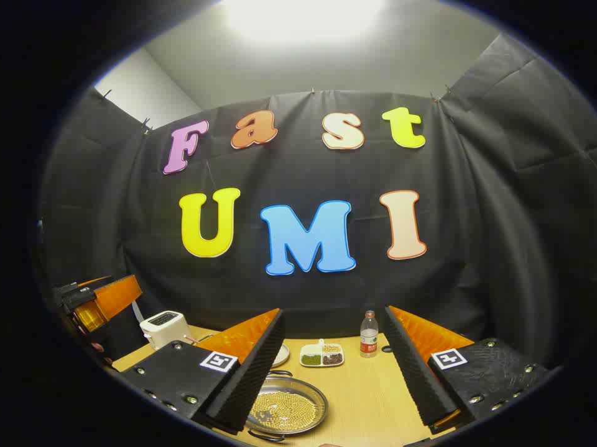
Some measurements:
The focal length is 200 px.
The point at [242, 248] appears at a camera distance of 80.8 cm.
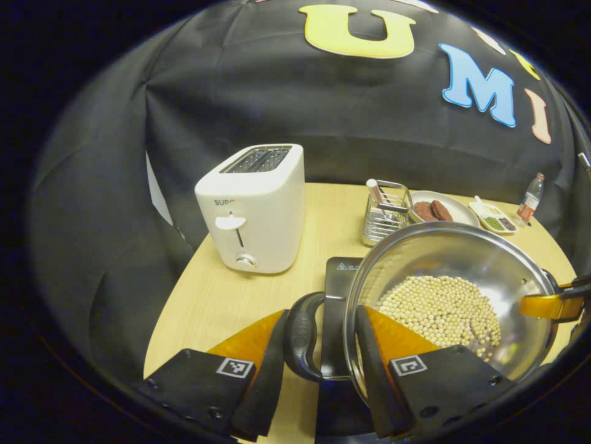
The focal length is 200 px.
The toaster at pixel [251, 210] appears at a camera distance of 23.6 cm.
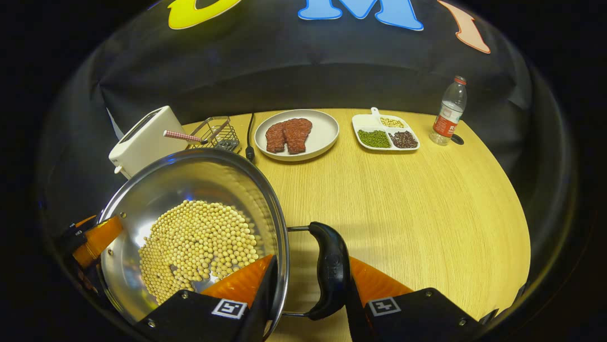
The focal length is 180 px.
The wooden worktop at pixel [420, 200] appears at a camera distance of 28.0 cm.
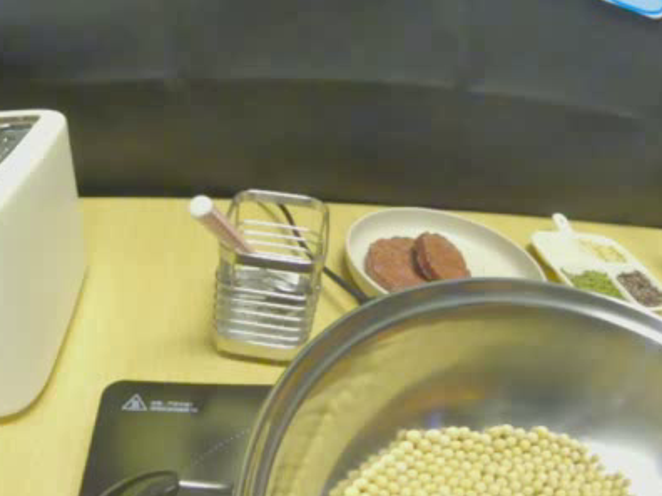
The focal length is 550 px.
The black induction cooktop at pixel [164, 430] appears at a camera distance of 27.4 cm.
